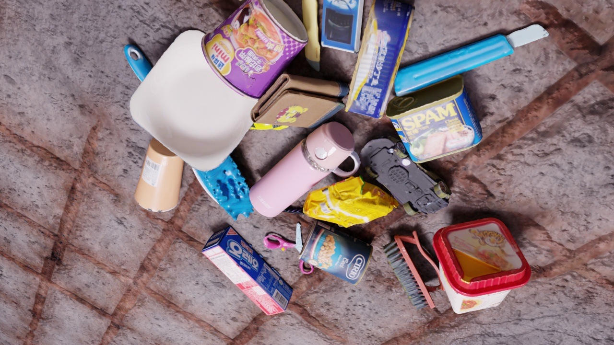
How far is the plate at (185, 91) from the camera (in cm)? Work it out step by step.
Edge pixels: (153, 65), (241, 141)
Actual size across the line of sight ~ 16.7 cm
Size in the image = sqrt((241 - 153)**2 + (141 - 65)**2) = 116 px
Focal length ~ 440 px
Distance = focal length * actual size / size in the image = 440 * 16.7 / 116 = 63.3 cm
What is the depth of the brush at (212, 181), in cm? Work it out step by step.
Edge pixels: (130, 43), (246, 217)
Actual size across the line of sight ~ 33.2 cm
Size in the image = sqrt((246 - 130)**2 + (217 - 43)**2) = 209 px
Distance = focal length * actual size / size in the image = 440 * 33.2 / 209 = 69.9 cm
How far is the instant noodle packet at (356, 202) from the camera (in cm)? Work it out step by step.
Edge pixels: (302, 211), (398, 204)
Actual size across the line of sight ~ 14.7 cm
Size in the image = sqrt((398 - 302)**2 + (211 - 204)**2) = 96 px
Distance = focal length * actual size / size in the image = 440 * 14.7 / 96 = 67.4 cm
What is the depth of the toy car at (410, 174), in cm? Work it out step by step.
Edge pixels: (369, 140), (439, 210)
Actual size across the line of sight ~ 14.5 cm
Size in the image = sqrt((439 - 369)**2 + (210 - 140)**2) = 99 px
Distance = focal length * actual size / size in the image = 440 * 14.5 / 99 = 64.4 cm
